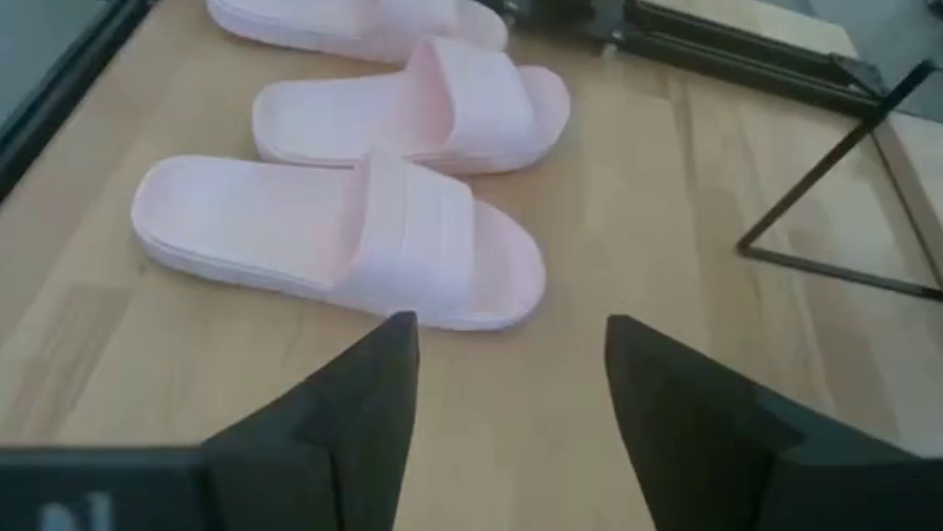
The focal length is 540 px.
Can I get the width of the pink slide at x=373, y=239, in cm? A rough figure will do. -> 9 centimetres.
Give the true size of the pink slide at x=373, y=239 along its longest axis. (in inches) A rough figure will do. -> 10 inches.
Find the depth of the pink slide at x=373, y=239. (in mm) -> 300 millimetres.
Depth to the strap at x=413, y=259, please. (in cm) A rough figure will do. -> 31 centimetres.
